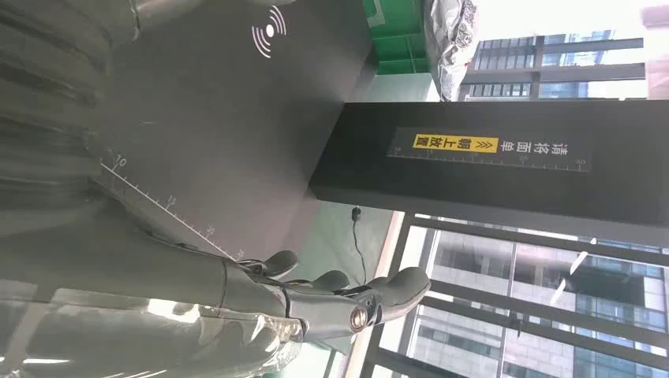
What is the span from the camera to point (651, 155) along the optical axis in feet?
0.944

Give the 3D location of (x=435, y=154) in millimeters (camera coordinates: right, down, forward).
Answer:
(112, -42, 371)

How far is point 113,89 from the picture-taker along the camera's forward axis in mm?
211

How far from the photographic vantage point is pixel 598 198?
0.290m

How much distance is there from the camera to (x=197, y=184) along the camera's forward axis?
0.903ft

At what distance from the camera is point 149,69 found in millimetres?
230

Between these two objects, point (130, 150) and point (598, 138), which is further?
point (598, 138)

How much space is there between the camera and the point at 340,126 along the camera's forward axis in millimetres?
447

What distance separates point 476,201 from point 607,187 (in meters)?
0.106

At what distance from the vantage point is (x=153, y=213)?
24.7cm

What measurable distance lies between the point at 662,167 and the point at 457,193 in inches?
6.43

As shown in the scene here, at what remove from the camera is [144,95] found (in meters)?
0.229

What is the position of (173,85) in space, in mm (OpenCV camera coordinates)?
(-117, -79, 247)

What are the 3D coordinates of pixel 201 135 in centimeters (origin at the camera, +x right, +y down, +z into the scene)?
(-10.6, -4.6, 27.3)

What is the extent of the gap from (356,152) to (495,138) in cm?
15.4

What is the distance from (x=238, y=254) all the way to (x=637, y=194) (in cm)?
35.3

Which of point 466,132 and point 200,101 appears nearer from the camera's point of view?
point 200,101

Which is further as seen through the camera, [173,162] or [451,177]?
[451,177]

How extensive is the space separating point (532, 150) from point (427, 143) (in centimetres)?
10.4

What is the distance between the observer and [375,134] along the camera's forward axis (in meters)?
0.418

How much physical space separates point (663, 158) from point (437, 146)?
0.189 meters
